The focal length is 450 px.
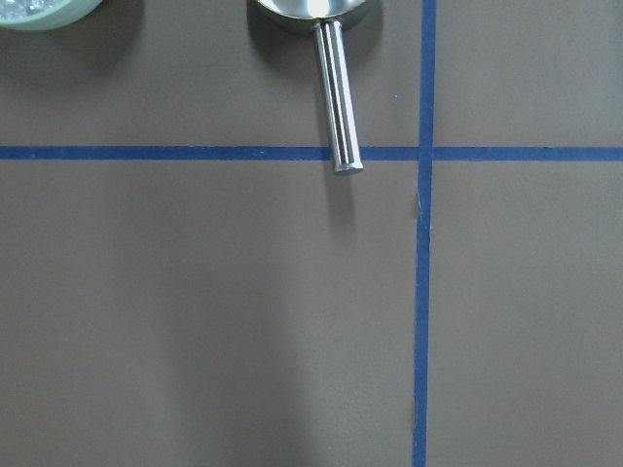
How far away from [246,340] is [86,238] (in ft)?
0.461

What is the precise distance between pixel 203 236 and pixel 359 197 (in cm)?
11.7

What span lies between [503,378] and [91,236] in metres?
0.320

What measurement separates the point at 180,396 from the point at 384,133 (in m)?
0.246

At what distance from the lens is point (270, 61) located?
323 millimetres

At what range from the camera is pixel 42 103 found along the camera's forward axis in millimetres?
328

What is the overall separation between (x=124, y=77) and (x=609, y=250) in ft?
1.221

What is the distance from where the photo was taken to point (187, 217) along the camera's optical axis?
0.330 m

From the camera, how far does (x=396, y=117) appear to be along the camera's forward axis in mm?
322

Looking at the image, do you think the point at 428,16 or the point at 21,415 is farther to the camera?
the point at 21,415

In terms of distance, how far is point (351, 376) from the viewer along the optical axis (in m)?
0.332

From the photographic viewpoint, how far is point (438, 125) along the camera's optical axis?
322 millimetres

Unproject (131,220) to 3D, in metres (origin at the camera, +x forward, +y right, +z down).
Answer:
(0.331, -0.133, -0.009)

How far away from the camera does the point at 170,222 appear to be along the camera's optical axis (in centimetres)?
33.1

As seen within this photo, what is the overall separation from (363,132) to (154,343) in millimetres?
219

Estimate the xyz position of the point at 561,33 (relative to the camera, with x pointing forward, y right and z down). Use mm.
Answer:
(317, 175, -140)

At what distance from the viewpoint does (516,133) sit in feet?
1.052

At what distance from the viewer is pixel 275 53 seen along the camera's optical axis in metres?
0.322

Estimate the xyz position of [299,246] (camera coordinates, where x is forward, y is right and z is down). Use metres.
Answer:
(0.329, -0.010, 0.011)
